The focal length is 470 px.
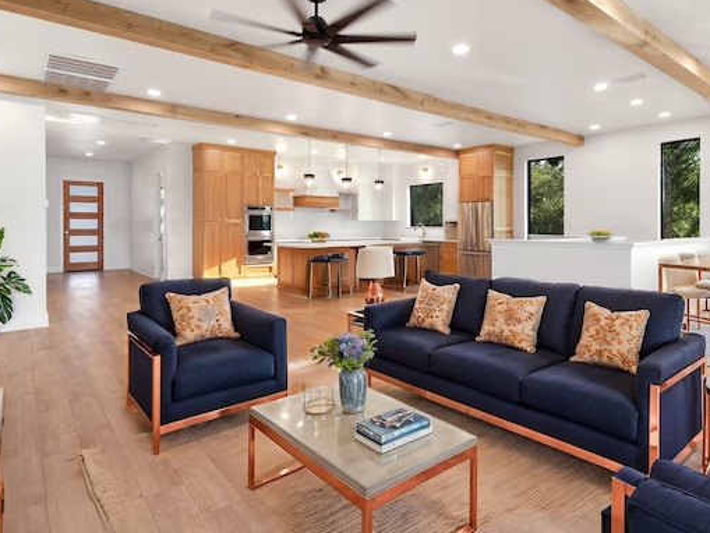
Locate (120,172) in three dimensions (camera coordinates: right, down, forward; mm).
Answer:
(-6063, -2432, 12392)

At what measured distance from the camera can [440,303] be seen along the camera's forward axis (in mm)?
3584

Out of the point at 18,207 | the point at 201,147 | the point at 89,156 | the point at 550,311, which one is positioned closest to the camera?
the point at 550,311

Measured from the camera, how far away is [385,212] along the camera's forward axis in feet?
40.3

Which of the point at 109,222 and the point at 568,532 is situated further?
the point at 109,222

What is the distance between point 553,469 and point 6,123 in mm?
6415

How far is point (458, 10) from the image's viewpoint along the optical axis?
3.58 metres

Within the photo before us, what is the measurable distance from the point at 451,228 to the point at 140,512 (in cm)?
932

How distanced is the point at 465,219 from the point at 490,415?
23.9 feet

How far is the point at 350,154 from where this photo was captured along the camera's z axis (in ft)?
34.5

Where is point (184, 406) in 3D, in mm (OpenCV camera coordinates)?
(-988, 817, 2759)

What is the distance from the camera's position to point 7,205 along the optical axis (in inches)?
216

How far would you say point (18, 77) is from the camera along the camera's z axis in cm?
514

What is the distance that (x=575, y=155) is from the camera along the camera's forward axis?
867cm

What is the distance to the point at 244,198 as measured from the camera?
31.7 feet

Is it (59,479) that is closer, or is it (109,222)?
(59,479)

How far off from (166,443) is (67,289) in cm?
740

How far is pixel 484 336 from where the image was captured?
321 centimetres

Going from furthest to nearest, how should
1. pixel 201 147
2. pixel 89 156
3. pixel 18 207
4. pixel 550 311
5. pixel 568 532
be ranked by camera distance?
1. pixel 89 156
2. pixel 201 147
3. pixel 18 207
4. pixel 550 311
5. pixel 568 532

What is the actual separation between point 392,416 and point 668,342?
1.61 meters

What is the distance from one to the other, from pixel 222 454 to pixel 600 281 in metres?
4.82

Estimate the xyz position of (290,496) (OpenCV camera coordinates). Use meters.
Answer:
(-0.31, 1.10, 2.25)
